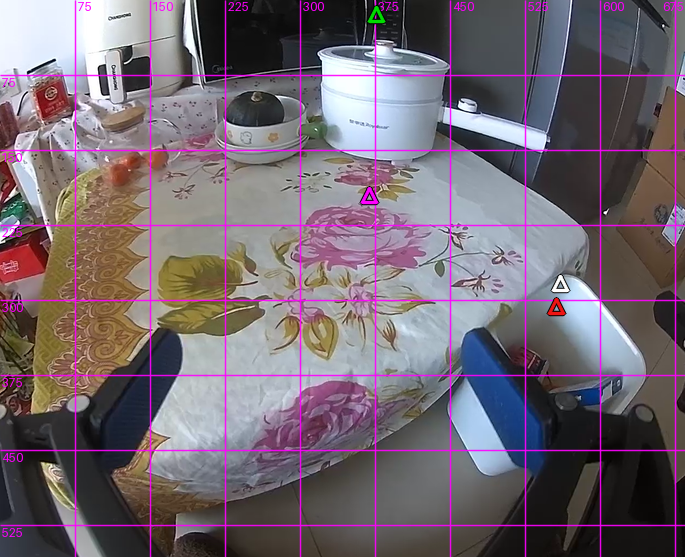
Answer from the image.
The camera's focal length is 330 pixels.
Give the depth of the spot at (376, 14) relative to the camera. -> roughly 53.8 cm
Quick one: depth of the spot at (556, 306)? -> roughly 47.6 cm
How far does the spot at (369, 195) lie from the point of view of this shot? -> roughly 48.4 cm
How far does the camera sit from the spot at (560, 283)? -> roughly 44.4 cm
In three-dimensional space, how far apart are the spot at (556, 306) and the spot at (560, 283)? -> roughly 5.3 cm
